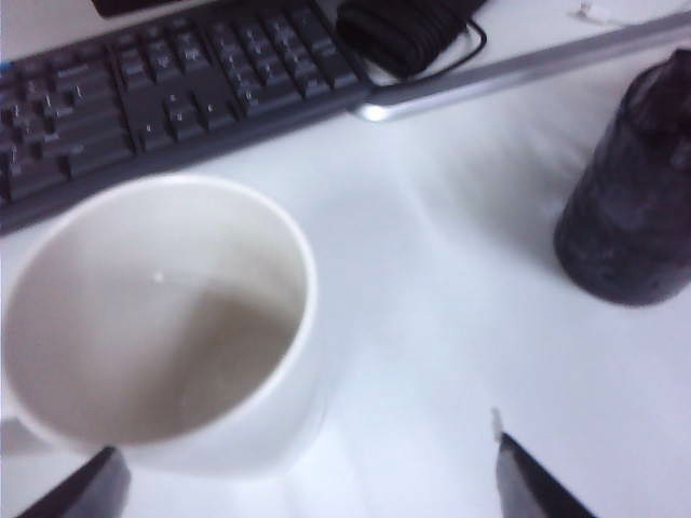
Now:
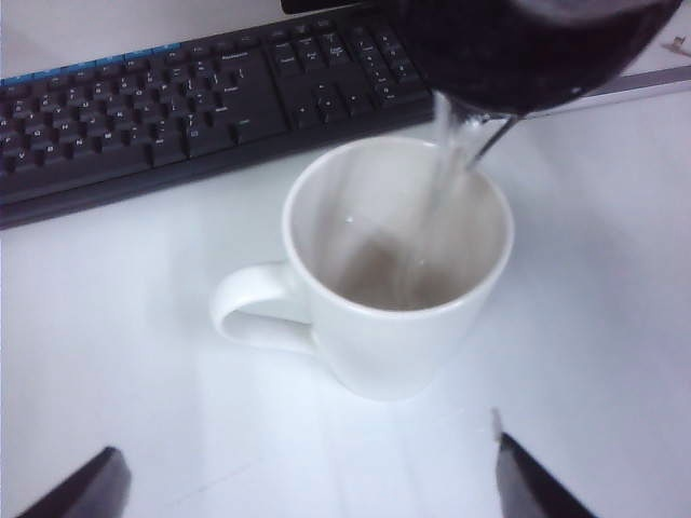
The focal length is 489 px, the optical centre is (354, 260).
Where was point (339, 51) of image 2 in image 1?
[195, 54]
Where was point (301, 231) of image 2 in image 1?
[51, 317]
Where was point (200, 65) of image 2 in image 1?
[31, 86]
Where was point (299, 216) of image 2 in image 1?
[43, 298]
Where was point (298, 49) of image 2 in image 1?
[149, 55]
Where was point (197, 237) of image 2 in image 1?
hidden
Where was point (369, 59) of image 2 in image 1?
[231, 61]
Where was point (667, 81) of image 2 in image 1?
[572, 55]
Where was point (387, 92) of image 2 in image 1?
[250, 98]
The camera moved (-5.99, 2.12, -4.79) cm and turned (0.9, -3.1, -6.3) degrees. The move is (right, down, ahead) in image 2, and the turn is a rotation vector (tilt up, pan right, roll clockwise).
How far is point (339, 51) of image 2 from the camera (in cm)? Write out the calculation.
In image 1: (195, 54)
Lens distortion: small
Corrected for the turn = (195, 54) rotated by (-0.9, 3.1, 6.3) degrees = (247, 52)
Disparity in x = 247 − 339 = -92 px
Pixels from centre = 247 − 354 = -107 px
Depth = (focal length × move right − pixels from centre × move ahead) ÷ disparity = (489 × (-5.99) − (-107) × (-4.79)) ÷ (-92) = (-2929.11 − 512.53) ÷ (-92) = -3441.64 ÷ (-92) = 37.4 cm
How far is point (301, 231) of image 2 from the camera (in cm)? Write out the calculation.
In image 1: (51, 317)
Lens distortion: small
Corrected for the turn = (51, 317) rotated by (-0.9, 3.1, 6.3) degrees = (81, 292)
Disparity in x = 81 − 301 = -220 px
Pixels from centre = 81 − 354 = -273 px
Depth = (focal length × move right − pixels from centre × move ahead) ÷ disparity = (489 × (-5.99) − (-273) × (-4.79)) ÷ (-220) = (-2929.11 − 1307.67) ÷ (-220) = -4236.78 ÷ (-220) = 19.3 cm
